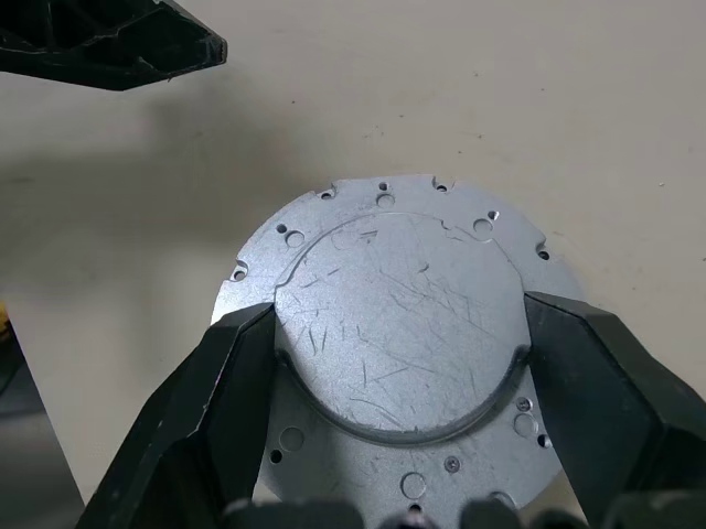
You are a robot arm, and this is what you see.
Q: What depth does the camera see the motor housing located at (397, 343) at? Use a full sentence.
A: From the lens, the motor housing located at (397, 343) is about 0.093 metres away.
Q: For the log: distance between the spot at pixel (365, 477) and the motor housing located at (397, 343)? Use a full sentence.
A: Measured in 3D, the distance from the spot at pixel (365, 477) to the motor housing located at (397, 343) is 0.027 metres.
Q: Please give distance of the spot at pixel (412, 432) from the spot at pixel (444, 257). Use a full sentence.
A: The vector from the spot at pixel (412, 432) to the spot at pixel (444, 257) has a length of 0.039 metres.
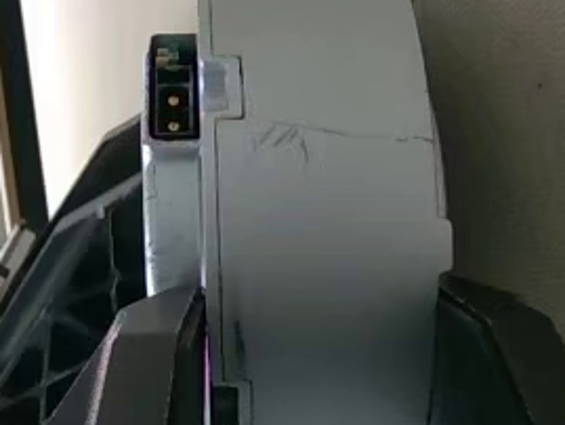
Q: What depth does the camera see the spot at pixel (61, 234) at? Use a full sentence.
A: From the lens, the spot at pixel (61, 234) is about 0.174 metres away.
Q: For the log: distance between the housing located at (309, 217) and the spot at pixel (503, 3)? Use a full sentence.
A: Measured in 3D, the distance from the housing located at (309, 217) to the spot at pixel (503, 3) is 0.051 metres.
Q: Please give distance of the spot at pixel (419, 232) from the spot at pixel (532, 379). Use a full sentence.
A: The vector from the spot at pixel (419, 232) to the spot at pixel (532, 379) has a length of 0.021 metres.
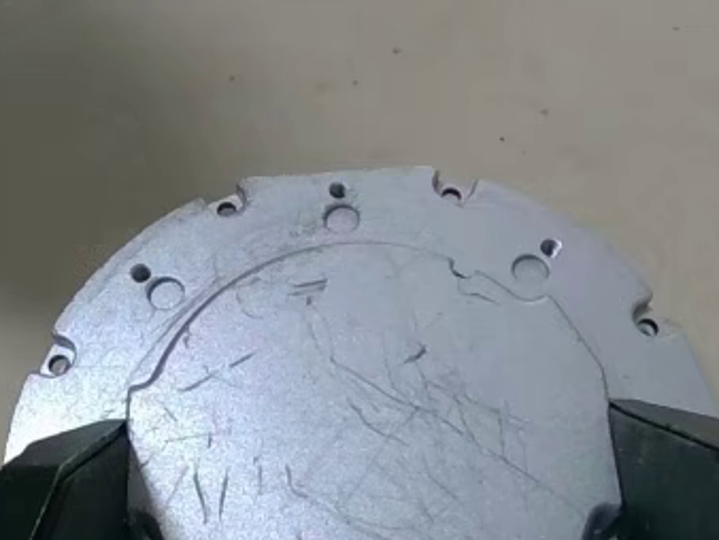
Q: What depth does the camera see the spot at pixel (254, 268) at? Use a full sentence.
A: From the lens, the spot at pixel (254, 268) is about 0.105 metres away.
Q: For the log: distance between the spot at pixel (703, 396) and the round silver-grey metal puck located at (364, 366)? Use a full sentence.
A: Measured in 3D, the distance from the spot at pixel (703, 396) to the round silver-grey metal puck located at (364, 366) is 0.041 metres.
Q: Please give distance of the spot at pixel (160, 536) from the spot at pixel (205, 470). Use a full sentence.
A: The vector from the spot at pixel (160, 536) to the spot at pixel (205, 470) has a length of 0.009 metres.
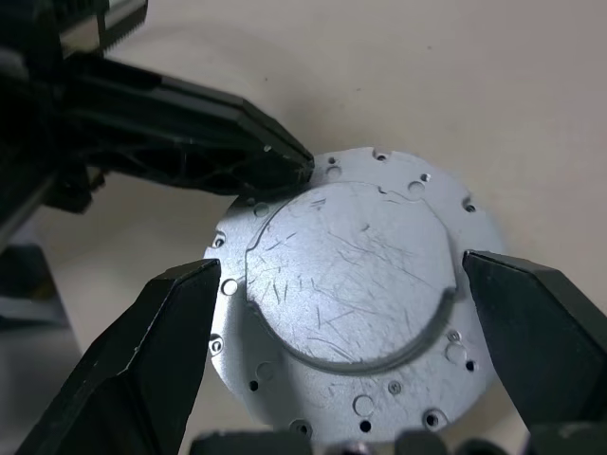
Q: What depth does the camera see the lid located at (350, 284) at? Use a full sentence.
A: From the lens, the lid located at (350, 284) is about 0.098 metres away.
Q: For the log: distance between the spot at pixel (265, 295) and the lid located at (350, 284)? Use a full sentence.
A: Measured in 3D, the distance from the spot at pixel (265, 295) to the lid located at (350, 284) is 0.023 metres.
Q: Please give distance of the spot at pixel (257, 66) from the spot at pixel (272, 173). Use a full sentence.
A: The vector from the spot at pixel (257, 66) to the spot at pixel (272, 173) has a length of 0.093 metres.
